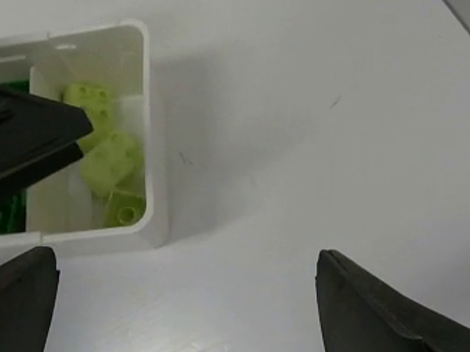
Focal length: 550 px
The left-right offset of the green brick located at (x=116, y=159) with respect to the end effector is six centimetres to the left.
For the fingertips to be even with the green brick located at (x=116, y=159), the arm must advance twenty centimetres.
